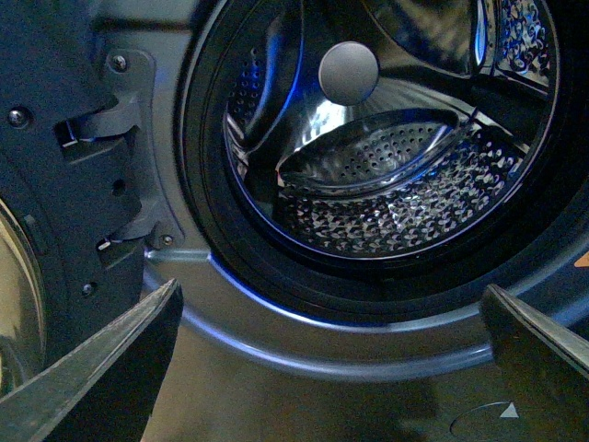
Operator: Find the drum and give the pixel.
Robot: (396, 193)
